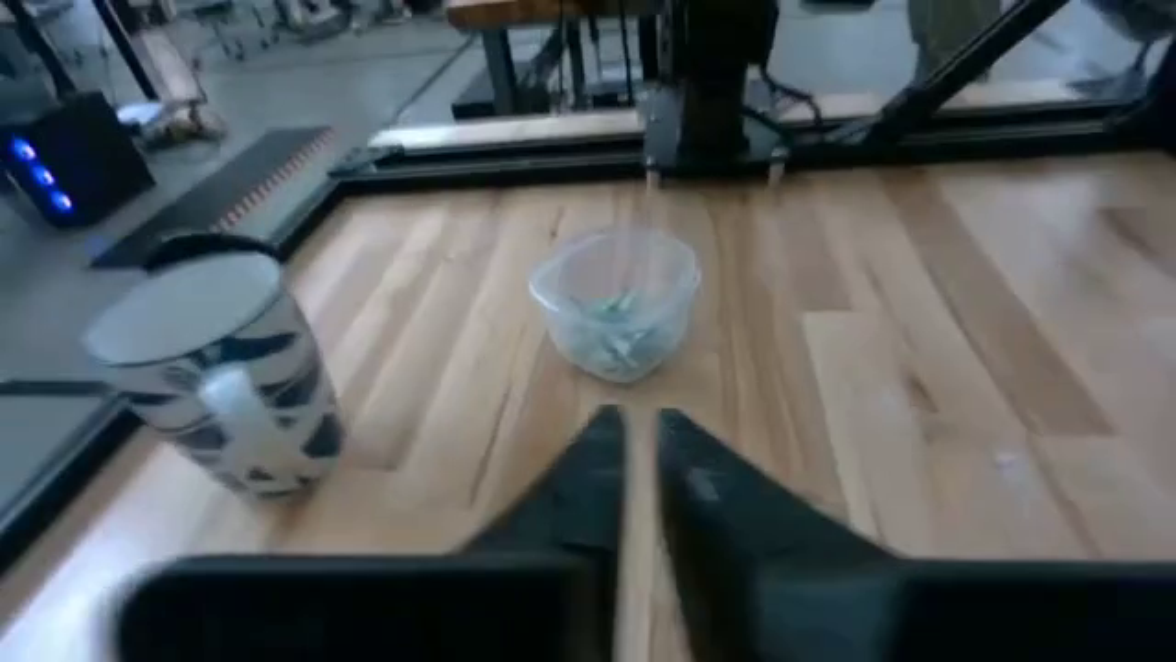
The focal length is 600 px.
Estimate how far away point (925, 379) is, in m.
0.32
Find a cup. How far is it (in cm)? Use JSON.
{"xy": [203, 346], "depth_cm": 23.8}
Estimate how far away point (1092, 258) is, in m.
0.39
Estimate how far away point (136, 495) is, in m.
0.32
